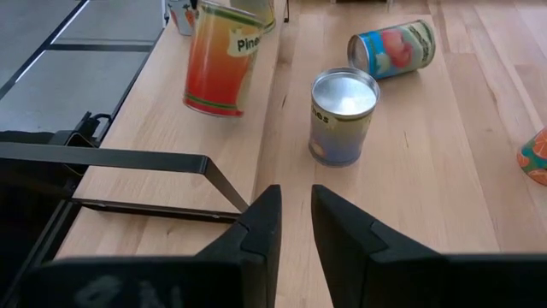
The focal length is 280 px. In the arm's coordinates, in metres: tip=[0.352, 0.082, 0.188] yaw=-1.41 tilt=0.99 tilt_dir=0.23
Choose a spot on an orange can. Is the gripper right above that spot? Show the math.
Orange can: at (228, 26)
Going straight down, the gripper lands at: (303, 293)
Error right in the picture ≈ -0.053 m
Error up in the picture ≈ 0.185 m
Picture right, in the arm's axes = (cos(yaw), sin(yaw)) = (cos(-1.41), sin(-1.41)) = (0.160, -0.987)
Picture up, in the arm's axes = (-sin(yaw), cos(yaw)) = (0.987, 0.160)
Move = error right · picture right + error up · picture up = -0.053 · (0.160, -0.987) + 0.185 · (0.987, 0.160) = (0.174, 0.082) m
New position = tip + move = (0.352, 0.082) + (0.174, 0.082) = (0.526, 0.164) m
Length of the move = √(0.174² + 0.082²) = 0.192 m
Lined up (within 0.02 m)? 0.192 ≥ 0.02, so no
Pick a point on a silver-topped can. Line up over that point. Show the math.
Silver-topped can: at (344, 86)
Going straight down, the gripper lands at: (303, 293)
Error right in the picture ≈ 0.053 m
Error up in the picture ≈ 0.174 m
Picture right, in the arm's axes = (cos(yaw), sin(yaw)) = (cos(-1.41), sin(-1.41)) = (0.160, -0.987)
Picture up, in the arm's axes = (-sin(yaw), cos(yaw)) = (0.987, 0.160)
Move = error right · picture right + error up · picture up = 0.053 · (0.160, -0.987) + 0.174 · (0.987, 0.160) = (0.180, -0.024) m
New position = tip + move = (0.352, 0.082) + (0.180, -0.024) = (0.532, 0.058) m
Length of the move = √(0.180² + (-0.024)²) = 0.182 m
Lined up before the move (within 0.02 m)? 0.182 ≥ 0.02, so no
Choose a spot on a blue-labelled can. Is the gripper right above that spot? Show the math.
Blue-labelled can: at (390, 51)
Going straight down, the gripper lands at: (303, 293)
Error right in the picture ≈ 0.128 m
Error up in the picture ≈ 0.267 m
Picture right, in the arm's axes = (cos(yaw), sin(yaw)) = (cos(-1.41), sin(-1.41)) = (0.160, -0.987)
Picture up, in the arm's axes = (-sin(yaw), cos(yaw)) = (0.987, 0.160)
Move = error right · picture right + error up · picture up = 0.128 · (0.160, -0.987) + 0.267 · (0.987, 0.160) = (0.284, -0.084) m
New position = tip + move = (0.352, 0.082) + (0.284, -0.084) = (0.636, -0.002) m
Length of the move = √(0.284² + (-0.084)²) = 0.296 m
Lined up (within 0.02 m)? 0.296 ≥ 0.02, so no
